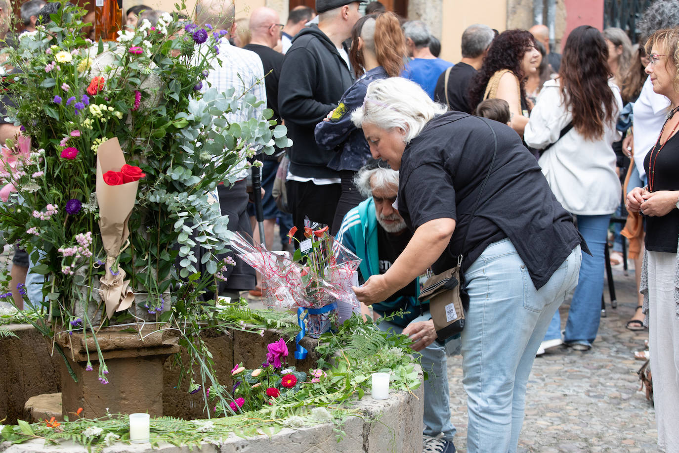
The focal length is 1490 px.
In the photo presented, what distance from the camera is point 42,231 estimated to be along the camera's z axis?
14.2 ft

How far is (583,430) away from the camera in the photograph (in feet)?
24.2

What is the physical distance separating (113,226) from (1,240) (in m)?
0.62

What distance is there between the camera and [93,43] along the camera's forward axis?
4430 millimetres

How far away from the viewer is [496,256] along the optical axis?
17.2 ft

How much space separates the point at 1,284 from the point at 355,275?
1.33 meters

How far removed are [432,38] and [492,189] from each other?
28.5 ft

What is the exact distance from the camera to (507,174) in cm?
533

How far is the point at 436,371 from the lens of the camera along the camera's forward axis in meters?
6.83

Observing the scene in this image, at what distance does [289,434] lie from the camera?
12.8 ft

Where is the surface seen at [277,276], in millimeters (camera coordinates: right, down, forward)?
(-224, 181, 5383)

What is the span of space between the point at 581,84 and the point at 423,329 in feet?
11.6

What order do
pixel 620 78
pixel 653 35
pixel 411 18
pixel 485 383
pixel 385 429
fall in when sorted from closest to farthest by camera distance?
pixel 385 429 → pixel 485 383 → pixel 653 35 → pixel 620 78 → pixel 411 18

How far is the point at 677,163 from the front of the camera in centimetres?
619

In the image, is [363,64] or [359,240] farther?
[363,64]

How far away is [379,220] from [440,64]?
560 cm

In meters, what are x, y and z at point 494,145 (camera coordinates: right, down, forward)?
(0.55, -0.29, 5.33)

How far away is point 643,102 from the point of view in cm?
829

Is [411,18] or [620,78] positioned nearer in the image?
[620,78]

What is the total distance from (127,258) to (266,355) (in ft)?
4.45

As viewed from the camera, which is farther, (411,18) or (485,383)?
(411,18)

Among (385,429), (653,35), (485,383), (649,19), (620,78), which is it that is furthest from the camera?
(620,78)

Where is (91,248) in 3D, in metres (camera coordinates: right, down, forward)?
(-0.73, 0.06, 4.37)
